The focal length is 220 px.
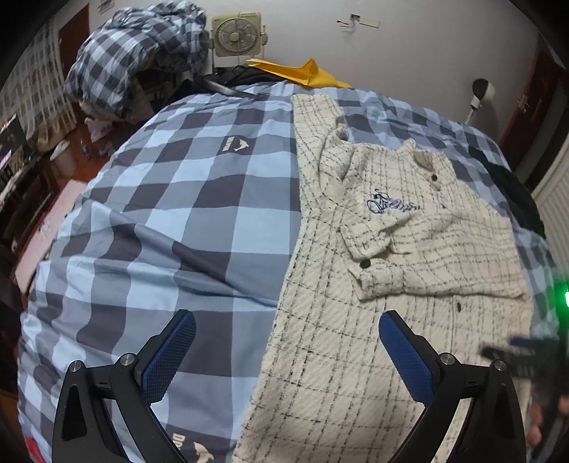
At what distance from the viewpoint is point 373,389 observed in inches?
7.74

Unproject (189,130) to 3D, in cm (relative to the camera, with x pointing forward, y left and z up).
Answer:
(46.5, 25.8, 29.9)

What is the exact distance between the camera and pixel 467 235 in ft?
1.020

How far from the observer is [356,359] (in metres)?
0.215

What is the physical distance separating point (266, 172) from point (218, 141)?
168 mm

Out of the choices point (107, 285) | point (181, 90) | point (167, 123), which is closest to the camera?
point (107, 285)

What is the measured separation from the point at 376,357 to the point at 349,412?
73 mm

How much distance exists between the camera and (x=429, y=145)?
1.714 feet

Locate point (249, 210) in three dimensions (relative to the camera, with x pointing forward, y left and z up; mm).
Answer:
(323, 59, 55)

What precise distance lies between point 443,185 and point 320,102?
38.0 centimetres

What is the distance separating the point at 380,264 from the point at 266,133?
381 millimetres

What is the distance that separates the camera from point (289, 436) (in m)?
0.164

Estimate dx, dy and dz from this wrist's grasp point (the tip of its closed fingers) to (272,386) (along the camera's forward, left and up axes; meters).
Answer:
(0.055, 0.016, -0.103)

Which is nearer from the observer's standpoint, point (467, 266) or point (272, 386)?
point (272, 386)

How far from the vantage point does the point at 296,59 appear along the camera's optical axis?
4.306 feet

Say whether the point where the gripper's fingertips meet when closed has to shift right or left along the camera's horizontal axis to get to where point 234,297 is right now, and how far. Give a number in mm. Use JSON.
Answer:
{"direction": "left", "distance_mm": 65}

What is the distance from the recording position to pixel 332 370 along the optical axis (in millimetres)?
206

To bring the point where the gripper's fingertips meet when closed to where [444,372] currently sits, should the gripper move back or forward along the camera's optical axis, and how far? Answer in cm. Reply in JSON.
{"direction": "back", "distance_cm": 7.6}

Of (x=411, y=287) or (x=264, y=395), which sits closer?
(x=264, y=395)

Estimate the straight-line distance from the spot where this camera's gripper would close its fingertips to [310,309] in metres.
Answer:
0.110

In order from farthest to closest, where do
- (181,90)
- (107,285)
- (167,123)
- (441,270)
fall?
1. (181,90)
2. (167,123)
3. (441,270)
4. (107,285)

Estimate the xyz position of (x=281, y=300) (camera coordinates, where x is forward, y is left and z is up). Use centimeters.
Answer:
(23.2, 0.8, -5.8)

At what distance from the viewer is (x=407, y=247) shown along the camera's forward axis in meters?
0.299

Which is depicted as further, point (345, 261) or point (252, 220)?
point (252, 220)

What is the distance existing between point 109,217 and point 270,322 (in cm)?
31.5

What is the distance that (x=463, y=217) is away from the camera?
338 mm

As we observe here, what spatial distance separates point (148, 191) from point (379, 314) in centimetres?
43.6
